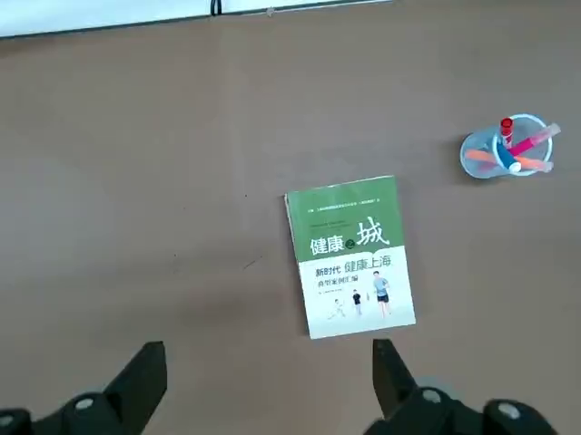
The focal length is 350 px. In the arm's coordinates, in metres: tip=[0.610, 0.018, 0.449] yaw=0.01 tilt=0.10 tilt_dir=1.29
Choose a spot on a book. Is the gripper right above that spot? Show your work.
Book: pixel (346, 226)
Spot straight below the gripper: (280, 247)
Error right in the picture ~ 0.104 m
Error up in the picture ~ 0.036 m
Picture right, in the arm's axes = (cos(yaw), sin(yaw)) = (cos(0.01), sin(0.01)) = (1.000, 0.010)
Picture up, in the arm's axes = (-sin(yaw), cos(yaw)) = (-0.010, 1.000)
Move = error right * picture right + error up * picture up = 0.104 * (1.000, 0.010) + 0.036 * (-0.010, 1.000) = (0.104, 0.037) m
New position = tip + move = (0.610, 0.018) + (0.104, 0.037) = (0.714, 0.055) m
Length of the move = sqrt(0.104**2 + 0.037**2) = 0.110 m
Lined up (within 0.02 m)? 0.110 >= 0.02, so no
